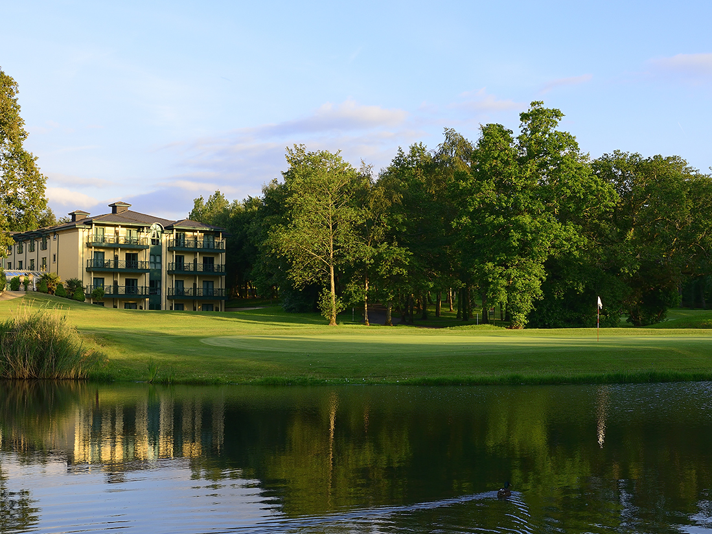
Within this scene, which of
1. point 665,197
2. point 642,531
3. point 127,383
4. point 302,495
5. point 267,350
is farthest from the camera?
point 665,197

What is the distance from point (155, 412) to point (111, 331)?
18.7 m

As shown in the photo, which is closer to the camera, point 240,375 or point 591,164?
point 240,375

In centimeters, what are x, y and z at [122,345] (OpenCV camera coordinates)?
(-1044, 354, 3615)

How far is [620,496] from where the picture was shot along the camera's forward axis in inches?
495

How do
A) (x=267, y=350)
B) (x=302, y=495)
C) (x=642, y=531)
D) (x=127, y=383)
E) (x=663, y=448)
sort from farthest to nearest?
(x=267, y=350), (x=127, y=383), (x=663, y=448), (x=302, y=495), (x=642, y=531)

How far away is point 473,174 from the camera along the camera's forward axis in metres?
63.2

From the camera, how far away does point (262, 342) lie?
40.3m

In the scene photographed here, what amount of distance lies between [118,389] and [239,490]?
17.1m

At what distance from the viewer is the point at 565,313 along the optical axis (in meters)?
63.4

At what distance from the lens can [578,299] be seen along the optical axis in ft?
212

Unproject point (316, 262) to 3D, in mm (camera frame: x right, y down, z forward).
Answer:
(-3264, -359, 66580)

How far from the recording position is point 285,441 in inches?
722

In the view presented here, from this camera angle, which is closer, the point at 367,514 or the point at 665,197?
the point at 367,514

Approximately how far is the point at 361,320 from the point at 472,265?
1801 centimetres

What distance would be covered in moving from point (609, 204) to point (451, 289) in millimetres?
17577

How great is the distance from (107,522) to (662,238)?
210 ft

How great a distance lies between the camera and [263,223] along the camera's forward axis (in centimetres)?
7586

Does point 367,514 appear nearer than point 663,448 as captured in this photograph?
Yes

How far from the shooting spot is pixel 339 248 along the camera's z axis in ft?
219

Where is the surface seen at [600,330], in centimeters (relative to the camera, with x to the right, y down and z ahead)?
(1584, 414, 4930)

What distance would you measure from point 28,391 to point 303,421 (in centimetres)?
1273

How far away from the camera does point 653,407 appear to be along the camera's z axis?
22.7 meters
